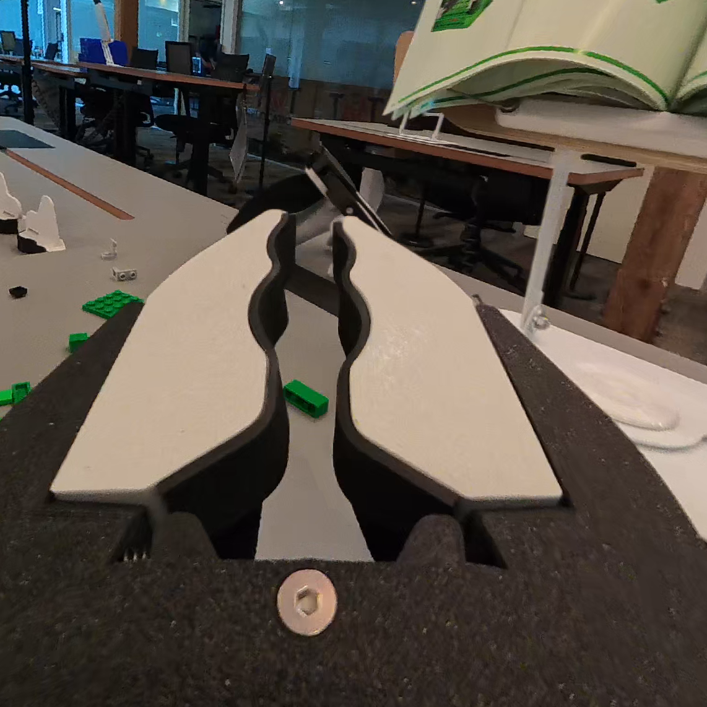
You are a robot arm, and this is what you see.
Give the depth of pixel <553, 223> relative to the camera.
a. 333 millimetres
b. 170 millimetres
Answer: a.
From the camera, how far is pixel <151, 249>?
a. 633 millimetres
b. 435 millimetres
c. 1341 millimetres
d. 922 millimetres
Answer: b.
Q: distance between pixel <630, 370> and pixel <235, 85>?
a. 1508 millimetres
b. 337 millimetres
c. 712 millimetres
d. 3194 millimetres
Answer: d.
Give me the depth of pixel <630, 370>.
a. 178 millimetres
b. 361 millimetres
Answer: b.
